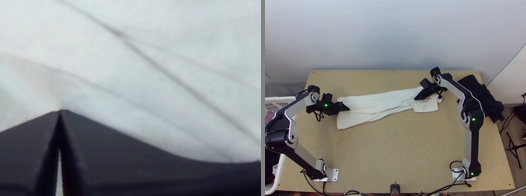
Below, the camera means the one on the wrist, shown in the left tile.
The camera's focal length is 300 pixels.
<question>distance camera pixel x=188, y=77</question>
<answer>From where the picture was taken, pixel x=188, y=77 is about 11.1 centimeters away.</answer>
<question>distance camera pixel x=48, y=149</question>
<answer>From where the picture was taken, pixel x=48, y=149 is about 6.9 centimeters away.</answer>
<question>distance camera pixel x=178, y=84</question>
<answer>From where the picture was taken, pixel x=178, y=84 is about 11.1 centimeters away.</answer>
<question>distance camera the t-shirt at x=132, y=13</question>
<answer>From where the picture was taken, the t-shirt at x=132, y=13 is about 12.0 centimeters away.</answer>
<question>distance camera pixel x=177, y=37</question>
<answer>From where the picture was taken, pixel x=177, y=37 is about 11.5 centimeters away.</answer>
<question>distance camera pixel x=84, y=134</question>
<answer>From where the picture was taken, pixel x=84, y=134 is about 7.8 centimeters away.</answer>
